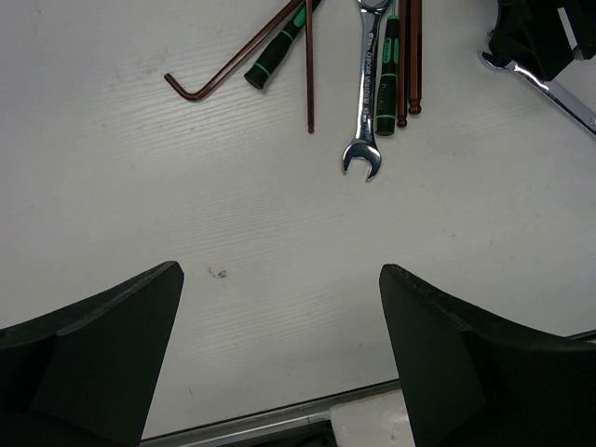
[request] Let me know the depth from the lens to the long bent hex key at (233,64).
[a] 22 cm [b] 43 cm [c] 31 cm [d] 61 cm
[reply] [c]
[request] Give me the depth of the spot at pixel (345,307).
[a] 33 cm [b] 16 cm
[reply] [a]
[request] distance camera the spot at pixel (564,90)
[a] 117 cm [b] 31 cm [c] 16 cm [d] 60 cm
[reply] [b]
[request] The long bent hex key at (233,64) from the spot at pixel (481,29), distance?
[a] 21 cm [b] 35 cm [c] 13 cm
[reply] [a]
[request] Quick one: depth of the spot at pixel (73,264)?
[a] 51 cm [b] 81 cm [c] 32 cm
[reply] [c]
